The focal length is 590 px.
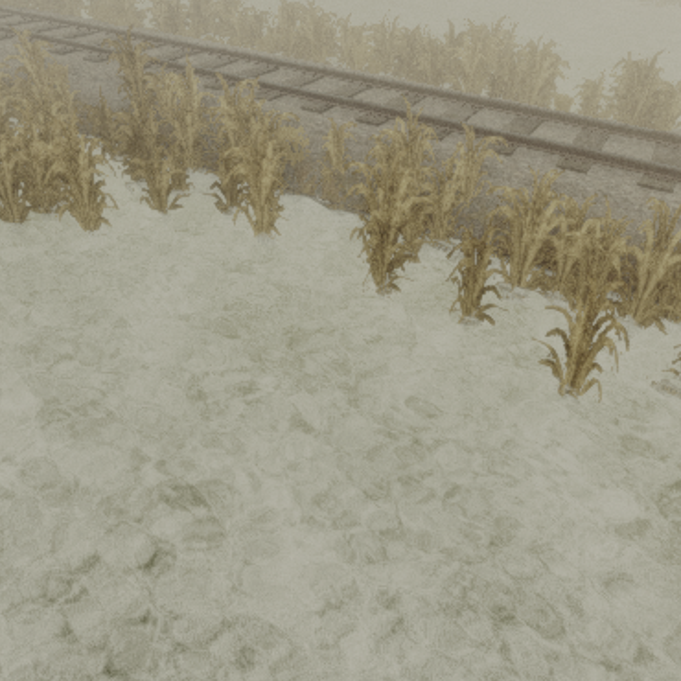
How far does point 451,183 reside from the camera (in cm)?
796

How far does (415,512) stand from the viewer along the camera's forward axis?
5.59m

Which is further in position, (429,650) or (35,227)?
(35,227)

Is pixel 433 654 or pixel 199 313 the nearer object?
pixel 433 654

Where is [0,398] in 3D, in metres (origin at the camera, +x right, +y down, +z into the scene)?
(-3.63, 0.57, 6.55)

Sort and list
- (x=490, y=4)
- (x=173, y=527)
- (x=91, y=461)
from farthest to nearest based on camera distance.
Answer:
1. (x=490, y=4)
2. (x=91, y=461)
3. (x=173, y=527)

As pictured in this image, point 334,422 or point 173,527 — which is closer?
point 173,527

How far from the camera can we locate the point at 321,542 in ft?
17.6

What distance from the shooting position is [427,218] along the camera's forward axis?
8.23 meters

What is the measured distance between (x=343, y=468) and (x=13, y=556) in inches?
113

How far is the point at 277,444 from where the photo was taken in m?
6.15

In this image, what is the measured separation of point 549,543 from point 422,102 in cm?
885

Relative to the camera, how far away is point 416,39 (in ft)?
46.3

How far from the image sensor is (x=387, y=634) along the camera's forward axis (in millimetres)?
4796

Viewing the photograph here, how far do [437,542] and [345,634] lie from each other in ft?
3.60

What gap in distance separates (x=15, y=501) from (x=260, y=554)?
230cm

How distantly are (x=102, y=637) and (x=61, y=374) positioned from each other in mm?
3086

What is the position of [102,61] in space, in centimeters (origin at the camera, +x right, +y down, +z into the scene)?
(-553, -651, 1310)

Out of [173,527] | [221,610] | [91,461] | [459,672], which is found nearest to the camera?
[459,672]

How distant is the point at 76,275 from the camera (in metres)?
8.34

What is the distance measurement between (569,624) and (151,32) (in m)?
17.5

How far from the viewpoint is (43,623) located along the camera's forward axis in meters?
4.84

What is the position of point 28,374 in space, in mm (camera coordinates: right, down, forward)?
(-3499, 335, 6829)
